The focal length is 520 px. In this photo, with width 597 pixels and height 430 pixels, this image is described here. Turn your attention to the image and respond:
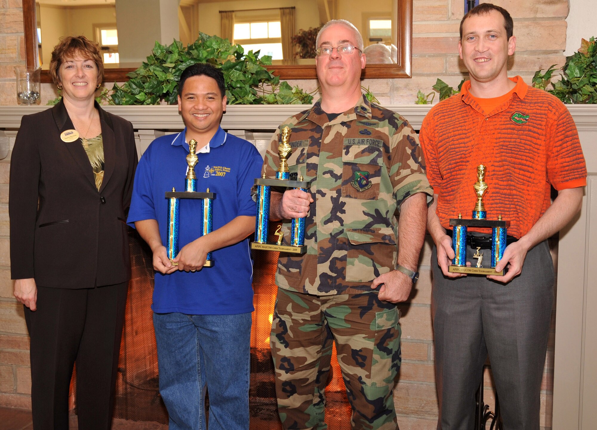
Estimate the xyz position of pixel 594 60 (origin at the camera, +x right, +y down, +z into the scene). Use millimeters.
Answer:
(1246, -650, 2193)

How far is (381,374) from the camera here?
1891mm

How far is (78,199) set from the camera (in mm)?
2135

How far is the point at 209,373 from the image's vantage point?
2098 millimetres

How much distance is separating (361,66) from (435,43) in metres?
0.77

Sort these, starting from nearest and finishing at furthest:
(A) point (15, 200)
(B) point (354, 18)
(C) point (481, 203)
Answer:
1. (C) point (481, 203)
2. (A) point (15, 200)
3. (B) point (354, 18)

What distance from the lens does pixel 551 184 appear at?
6.84 feet

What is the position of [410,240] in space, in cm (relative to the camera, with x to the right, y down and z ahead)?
(41, 9, 192)

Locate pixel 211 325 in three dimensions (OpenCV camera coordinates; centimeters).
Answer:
(-34, 43, 205)

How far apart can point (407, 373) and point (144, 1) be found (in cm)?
243

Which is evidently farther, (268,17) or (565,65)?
(268,17)

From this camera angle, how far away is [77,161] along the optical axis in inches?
84.4

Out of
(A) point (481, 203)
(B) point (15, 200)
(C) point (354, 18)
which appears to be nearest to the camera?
(A) point (481, 203)

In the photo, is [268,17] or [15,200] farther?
[268,17]

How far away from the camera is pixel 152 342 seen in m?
2.91

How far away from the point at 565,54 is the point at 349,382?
189 cm

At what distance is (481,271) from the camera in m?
1.76

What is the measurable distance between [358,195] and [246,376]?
86 cm

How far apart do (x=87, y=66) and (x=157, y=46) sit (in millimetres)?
439

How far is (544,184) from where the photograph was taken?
1.87 m

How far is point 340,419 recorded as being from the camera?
274 cm

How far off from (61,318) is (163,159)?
2.50 feet
